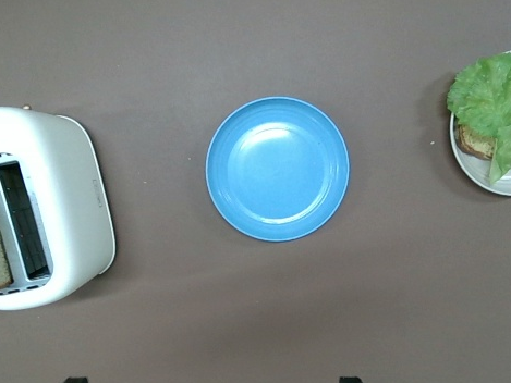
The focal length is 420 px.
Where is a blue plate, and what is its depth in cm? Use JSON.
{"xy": [278, 167], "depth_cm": 60.2}
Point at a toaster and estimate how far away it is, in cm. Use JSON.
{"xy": [34, 157], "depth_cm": 44.7}
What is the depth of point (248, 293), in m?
0.636
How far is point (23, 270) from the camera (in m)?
0.465
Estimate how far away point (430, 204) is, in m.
0.618
